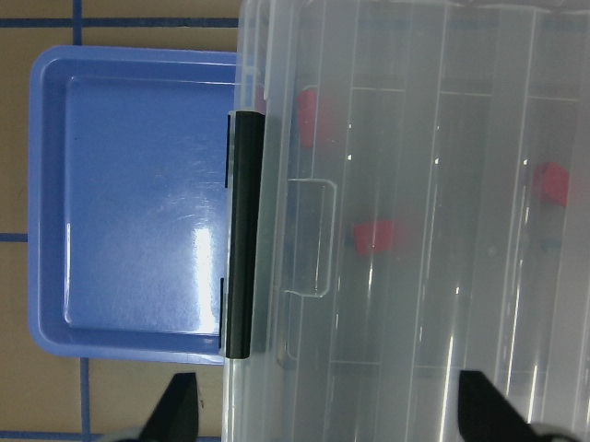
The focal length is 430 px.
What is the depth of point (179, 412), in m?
0.122
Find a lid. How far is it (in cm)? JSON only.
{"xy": [127, 206], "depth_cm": 47.8}
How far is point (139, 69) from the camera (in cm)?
45.4
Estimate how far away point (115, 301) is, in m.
0.486
